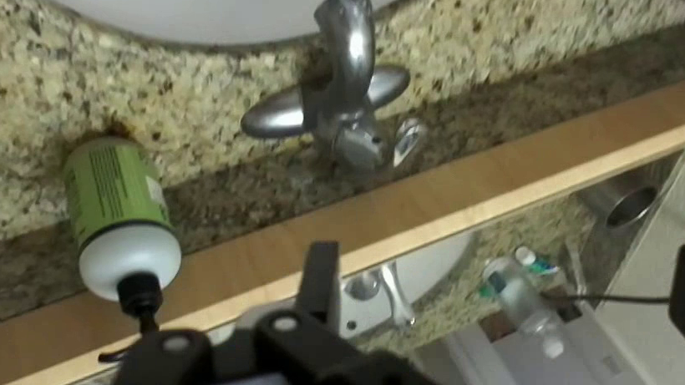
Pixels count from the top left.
Input: What is the distance between the camera and the surface at (319, 115)? Use millimetres. Digits only.
Output: 535
Input: What's the depth of the surface at (63, 210) in this frame? Use millimetres. Digits only.
Output: 534
Input: how far away is the surface at (319, 115) from the surface at (213, 19)
Use millimetres. Digits only.
Output: 120
Input: Distance of the surface at (528, 30) from the lens? Use millimetres. Digits only.
Output: 599
